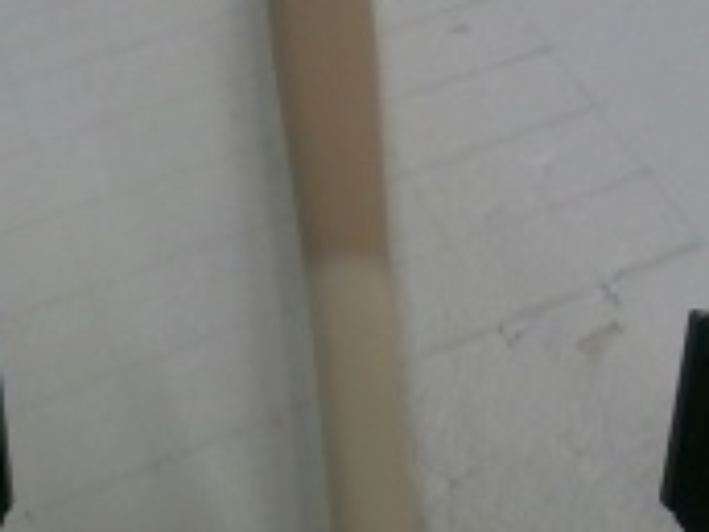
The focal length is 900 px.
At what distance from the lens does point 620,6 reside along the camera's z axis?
0.230 meters

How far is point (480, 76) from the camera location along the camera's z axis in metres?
0.214

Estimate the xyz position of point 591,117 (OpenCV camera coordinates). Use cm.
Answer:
(5.2, -3.3, 21.1)

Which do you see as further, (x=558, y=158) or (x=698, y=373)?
(x=558, y=158)

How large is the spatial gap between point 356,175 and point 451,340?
0.125 feet

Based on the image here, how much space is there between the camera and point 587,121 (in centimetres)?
21.0

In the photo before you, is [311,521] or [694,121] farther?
[694,121]

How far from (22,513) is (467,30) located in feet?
0.488

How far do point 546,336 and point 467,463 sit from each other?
0.032m

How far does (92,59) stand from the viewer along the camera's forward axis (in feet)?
0.681

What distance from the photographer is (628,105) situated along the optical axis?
0.700 feet

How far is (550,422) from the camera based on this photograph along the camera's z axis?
0.560 feet

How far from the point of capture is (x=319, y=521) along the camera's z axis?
15.6 centimetres

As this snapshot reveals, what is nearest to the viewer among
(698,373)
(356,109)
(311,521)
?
(698,373)

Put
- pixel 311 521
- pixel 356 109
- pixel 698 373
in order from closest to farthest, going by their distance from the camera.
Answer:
1. pixel 698 373
2. pixel 311 521
3. pixel 356 109

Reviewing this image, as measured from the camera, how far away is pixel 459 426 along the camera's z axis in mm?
168

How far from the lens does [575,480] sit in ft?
0.541

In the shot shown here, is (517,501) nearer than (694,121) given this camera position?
Yes

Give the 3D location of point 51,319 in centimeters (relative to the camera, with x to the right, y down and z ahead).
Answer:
(-6.0, 1.1, 17.2)

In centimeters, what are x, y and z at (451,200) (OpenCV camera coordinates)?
(2.0, -1.4, 19.6)

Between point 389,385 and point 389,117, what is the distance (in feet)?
0.223

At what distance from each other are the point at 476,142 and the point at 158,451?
0.098 meters

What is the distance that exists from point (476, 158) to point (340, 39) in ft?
0.130
